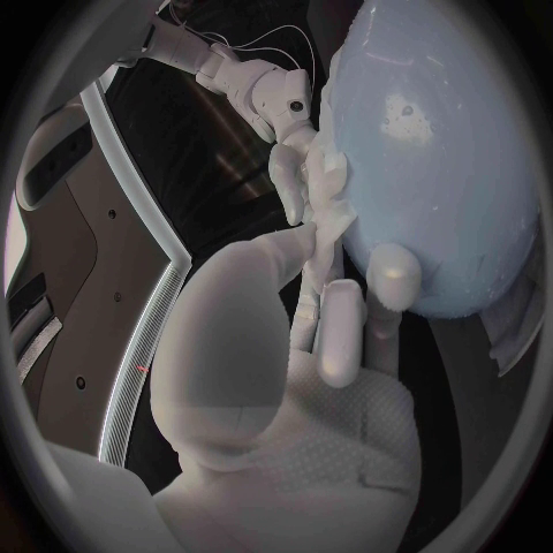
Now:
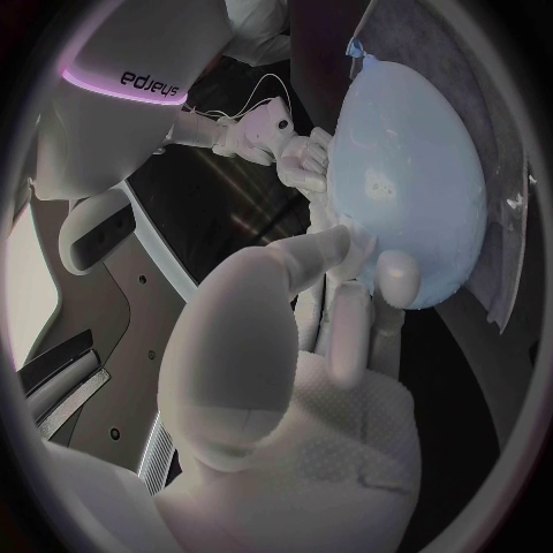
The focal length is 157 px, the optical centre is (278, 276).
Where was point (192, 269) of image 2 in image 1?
[168, 209]
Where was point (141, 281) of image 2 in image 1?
[110, 216]
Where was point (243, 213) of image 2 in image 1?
[228, 153]
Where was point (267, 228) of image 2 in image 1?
[252, 175]
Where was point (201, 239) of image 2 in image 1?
[178, 174]
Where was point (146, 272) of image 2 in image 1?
[117, 206]
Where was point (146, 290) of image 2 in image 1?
[116, 226]
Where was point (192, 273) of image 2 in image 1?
[168, 214]
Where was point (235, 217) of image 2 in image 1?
[218, 155]
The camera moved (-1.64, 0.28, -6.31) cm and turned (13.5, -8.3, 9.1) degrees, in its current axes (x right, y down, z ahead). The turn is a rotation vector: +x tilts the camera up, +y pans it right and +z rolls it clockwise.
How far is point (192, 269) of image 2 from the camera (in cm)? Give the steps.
Same point in image 1: (168, 209)
Lens distortion: too large to triangulate
Depth by eye ≈ 146.5 cm
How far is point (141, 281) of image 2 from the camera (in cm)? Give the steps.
Same point in image 1: (110, 216)
Lens distortion: too large to triangulate
Depth by eye ≈ 102.2 cm
